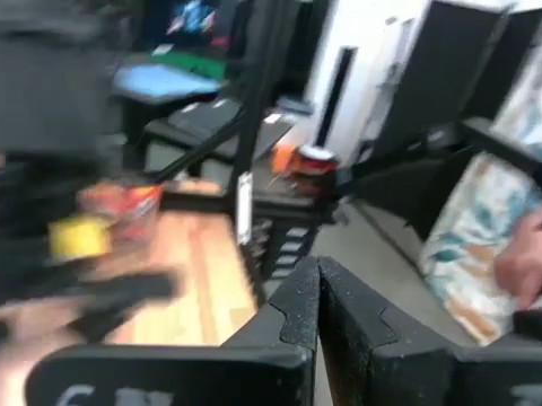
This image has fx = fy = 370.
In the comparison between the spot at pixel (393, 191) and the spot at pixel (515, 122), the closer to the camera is the spot at pixel (515, 122).
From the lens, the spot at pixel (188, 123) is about 1.13 meters away.
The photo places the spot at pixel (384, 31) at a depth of 3.22 meters.
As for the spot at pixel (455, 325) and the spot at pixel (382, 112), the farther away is the spot at pixel (382, 112).
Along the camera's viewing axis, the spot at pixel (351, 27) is 3.14 meters out.
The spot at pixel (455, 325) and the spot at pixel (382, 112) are 2.09 meters apart.
